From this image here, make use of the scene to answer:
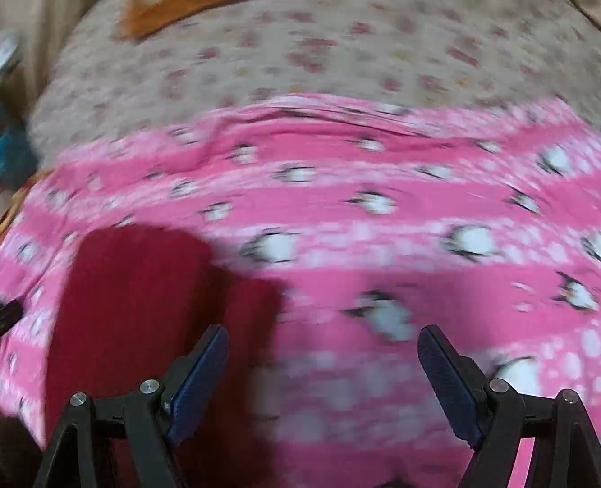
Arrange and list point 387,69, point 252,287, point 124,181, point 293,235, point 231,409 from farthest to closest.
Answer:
1. point 124,181
2. point 387,69
3. point 293,235
4. point 252,287
5. point 231,409

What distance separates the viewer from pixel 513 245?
0.678 ft

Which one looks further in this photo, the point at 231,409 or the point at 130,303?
the point at 130,303

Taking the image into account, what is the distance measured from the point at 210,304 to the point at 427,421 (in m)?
0.162

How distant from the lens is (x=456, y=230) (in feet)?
0.783

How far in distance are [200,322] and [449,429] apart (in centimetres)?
17.4

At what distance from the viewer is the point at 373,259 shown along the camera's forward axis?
0.234m

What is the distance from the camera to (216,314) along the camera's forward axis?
180mm

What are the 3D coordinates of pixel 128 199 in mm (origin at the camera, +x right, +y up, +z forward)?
(-328, 87, 453)

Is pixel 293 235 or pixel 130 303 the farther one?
pixel 293 235

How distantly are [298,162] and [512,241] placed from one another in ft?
0.953

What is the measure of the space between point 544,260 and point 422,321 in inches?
5.78

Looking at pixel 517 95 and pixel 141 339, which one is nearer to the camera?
pixel 141 339

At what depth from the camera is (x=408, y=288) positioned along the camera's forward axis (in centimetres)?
20.6

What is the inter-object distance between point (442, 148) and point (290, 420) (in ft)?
1.252

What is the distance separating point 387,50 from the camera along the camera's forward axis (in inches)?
13.47

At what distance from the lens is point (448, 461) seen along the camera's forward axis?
11.5 cm

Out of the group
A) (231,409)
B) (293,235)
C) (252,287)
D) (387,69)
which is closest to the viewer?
(231,409)

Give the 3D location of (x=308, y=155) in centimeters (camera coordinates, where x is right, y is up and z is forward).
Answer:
(1.0, 12.5, 37.9)

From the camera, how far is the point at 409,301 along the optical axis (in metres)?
0.197

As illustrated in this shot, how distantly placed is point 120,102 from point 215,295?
1.831 ft

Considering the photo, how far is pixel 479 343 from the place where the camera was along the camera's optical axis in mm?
159

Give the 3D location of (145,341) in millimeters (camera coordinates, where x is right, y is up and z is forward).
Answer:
(-99, -60, 149)
